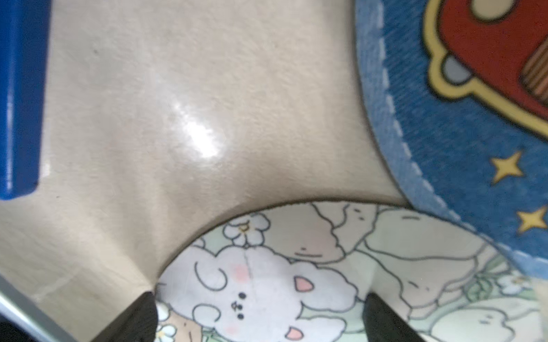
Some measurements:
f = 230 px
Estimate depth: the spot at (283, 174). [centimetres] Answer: 7 cm.
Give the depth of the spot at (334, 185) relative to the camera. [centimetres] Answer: 7 cm.
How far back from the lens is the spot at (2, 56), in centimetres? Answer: 6 cm.
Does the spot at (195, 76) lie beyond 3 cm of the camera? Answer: Yes.
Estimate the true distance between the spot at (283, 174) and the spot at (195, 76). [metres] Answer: 0.04 m.
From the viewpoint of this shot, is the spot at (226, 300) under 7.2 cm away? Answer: No.
